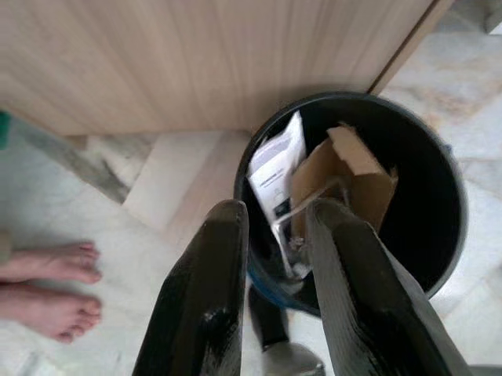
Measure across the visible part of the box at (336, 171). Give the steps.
Actual size ≈ 12.5 cm
Edge pixels: (304, 161), (394, 190)
Size in pixels = √((394 - 304)² + (190 - 161)²) = 95 px
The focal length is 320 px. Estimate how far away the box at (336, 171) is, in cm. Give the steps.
Depth = focal length × actual size / size in pixels = 320 × 12.5 / 95 = 42.1 cm
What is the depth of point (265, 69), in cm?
44.9
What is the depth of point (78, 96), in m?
0.506
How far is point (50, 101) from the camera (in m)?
0.517
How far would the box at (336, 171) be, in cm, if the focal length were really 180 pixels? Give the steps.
Depth = focal length × actual size / size in pixels = 180 × 12.5 / 95 = 23.7 cm
